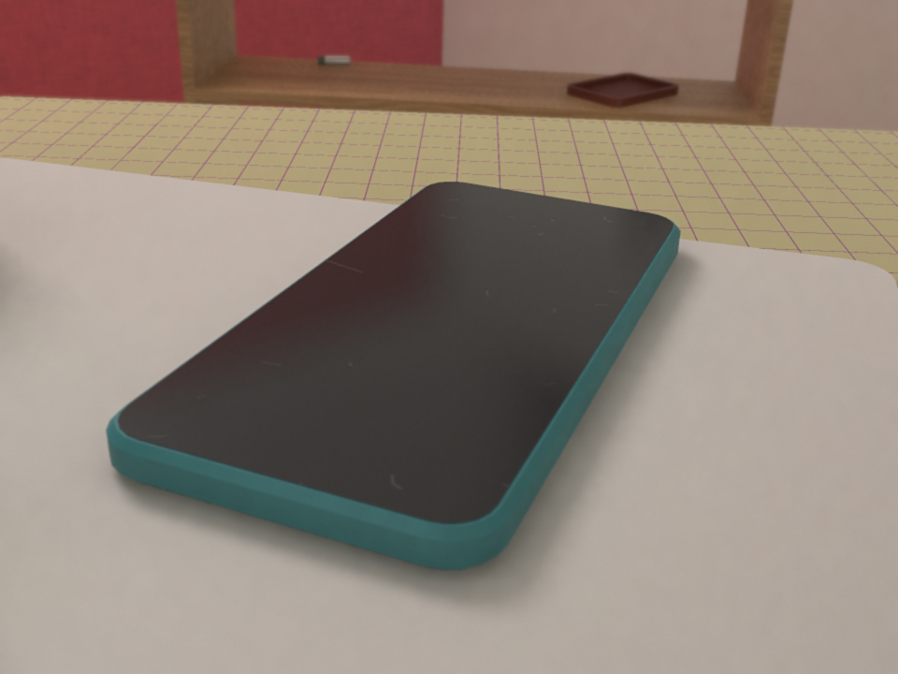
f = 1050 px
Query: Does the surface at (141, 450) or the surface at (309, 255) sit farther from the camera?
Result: surface at (309, 255)
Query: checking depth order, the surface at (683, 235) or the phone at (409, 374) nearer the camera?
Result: phone at (409, 374)
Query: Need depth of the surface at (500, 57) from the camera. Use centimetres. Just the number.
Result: 346.0
